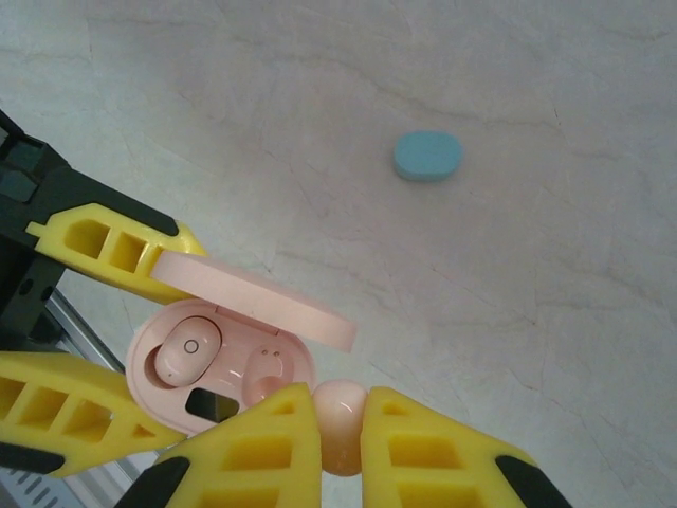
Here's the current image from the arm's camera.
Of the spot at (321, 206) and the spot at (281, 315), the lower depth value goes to the spot at (281, 315).
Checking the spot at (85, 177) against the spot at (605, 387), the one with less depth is the spot at (85, 177).
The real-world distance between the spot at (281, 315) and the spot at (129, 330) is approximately 12.8 inches.
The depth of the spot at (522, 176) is 15.1 inches.
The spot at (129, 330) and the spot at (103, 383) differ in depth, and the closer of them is the spot at (103, 383).
